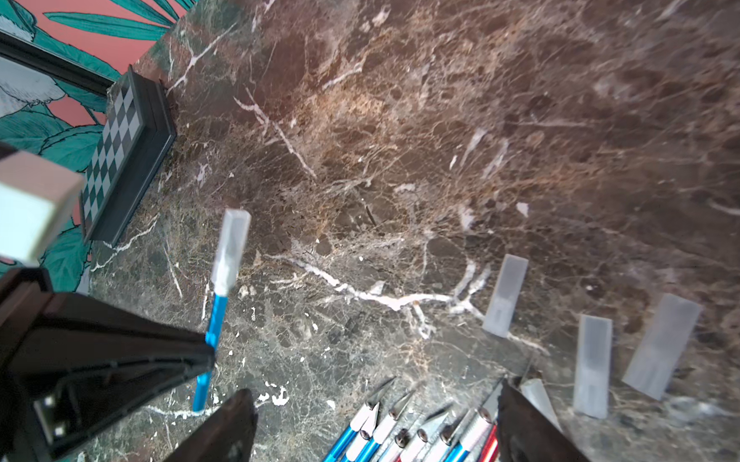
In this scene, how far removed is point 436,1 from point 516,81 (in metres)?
0.086

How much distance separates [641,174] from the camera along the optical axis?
13.1 centimetres

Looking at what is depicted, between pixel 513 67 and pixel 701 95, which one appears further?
pixel 513 67

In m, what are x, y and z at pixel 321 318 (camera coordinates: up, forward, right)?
(-0.066, 0.224, -0.038)

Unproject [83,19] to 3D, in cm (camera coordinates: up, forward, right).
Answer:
(32.4, 48.0, -47.1)

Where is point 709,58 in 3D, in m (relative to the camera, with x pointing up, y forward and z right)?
(0.070, 0.123, 0.147)

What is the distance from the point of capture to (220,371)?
0.948 feet

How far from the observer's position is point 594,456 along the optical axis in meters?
0.126

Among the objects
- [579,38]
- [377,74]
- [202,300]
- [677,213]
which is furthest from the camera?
[202,300]

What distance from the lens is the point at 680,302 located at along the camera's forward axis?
0.118 metres

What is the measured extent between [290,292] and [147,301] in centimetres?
29.0

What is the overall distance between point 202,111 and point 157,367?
1.050ft

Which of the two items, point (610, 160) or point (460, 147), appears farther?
point (460, 147)

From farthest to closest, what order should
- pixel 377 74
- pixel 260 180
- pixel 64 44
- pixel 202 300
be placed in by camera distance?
pixel 64 44, pixel 202 300, pixel 260 180, pixel 377 74

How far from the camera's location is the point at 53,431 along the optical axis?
0.112m

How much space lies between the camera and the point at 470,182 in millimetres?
173

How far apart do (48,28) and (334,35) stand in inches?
23.37

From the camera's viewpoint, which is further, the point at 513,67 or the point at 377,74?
the point at 377,74

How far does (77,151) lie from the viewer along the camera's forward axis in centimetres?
58.9

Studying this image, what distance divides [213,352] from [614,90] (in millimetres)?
253

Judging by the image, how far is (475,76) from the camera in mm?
179

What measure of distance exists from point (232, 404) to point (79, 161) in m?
0.774

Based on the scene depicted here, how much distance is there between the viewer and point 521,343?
5.83 inches
